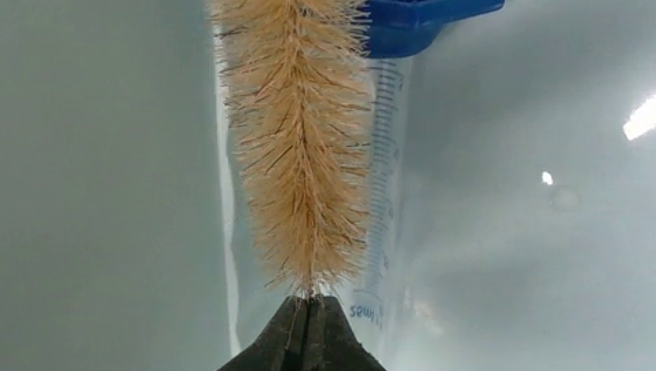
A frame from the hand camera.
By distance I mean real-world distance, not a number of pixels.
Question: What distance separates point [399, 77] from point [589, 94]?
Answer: 5.2 centimeters.

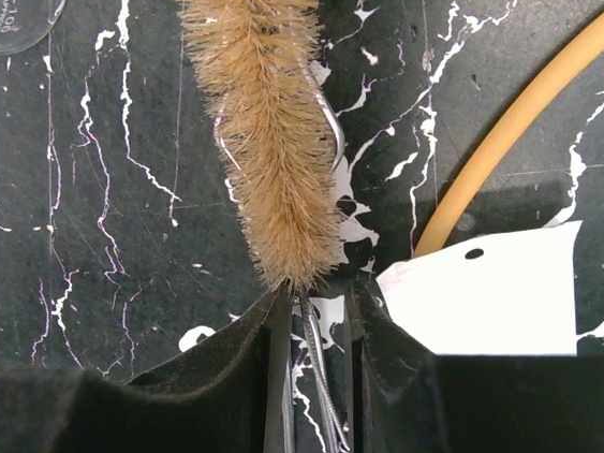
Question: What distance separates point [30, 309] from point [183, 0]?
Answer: 14.1 centimeters.

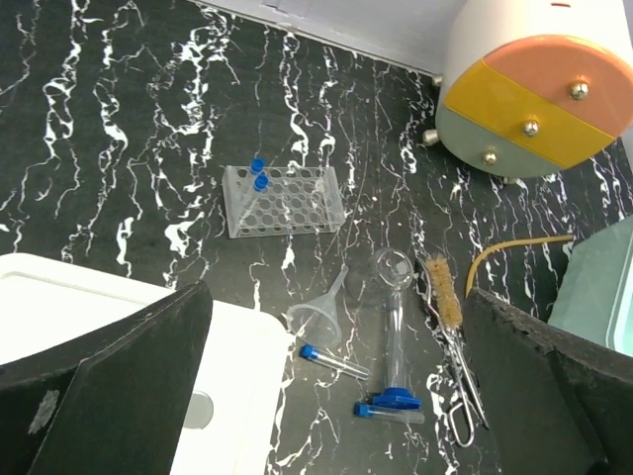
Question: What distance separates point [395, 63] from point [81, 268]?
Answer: 54.7 centimeters.

